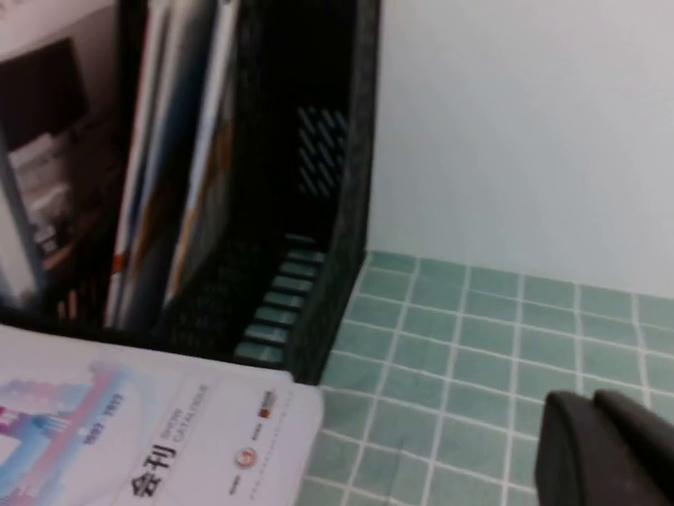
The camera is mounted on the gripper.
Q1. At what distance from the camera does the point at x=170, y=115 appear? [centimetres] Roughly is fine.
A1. ~38 cm

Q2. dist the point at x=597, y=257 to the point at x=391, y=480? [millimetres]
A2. ~279 mm

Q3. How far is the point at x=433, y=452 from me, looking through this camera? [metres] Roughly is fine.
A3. ~0.43 m

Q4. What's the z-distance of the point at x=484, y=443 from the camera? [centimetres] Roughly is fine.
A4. ~43 cm

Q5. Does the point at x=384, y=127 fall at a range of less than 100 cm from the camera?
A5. Yes

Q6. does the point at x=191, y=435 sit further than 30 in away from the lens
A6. No

